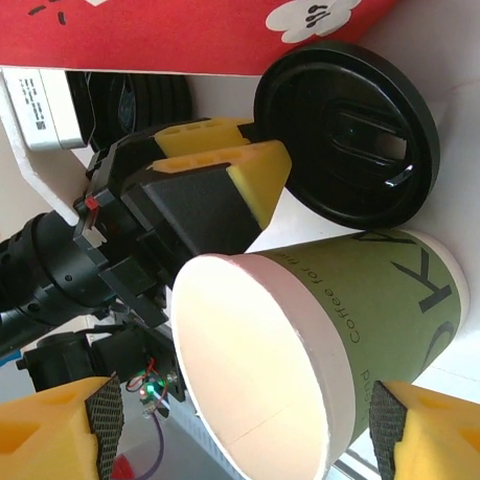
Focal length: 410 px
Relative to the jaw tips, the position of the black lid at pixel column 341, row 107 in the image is higher.
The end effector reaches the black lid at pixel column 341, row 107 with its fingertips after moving 41mm right, 48mm up and 118mm forward.
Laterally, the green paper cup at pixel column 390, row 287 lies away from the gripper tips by 51mm right.
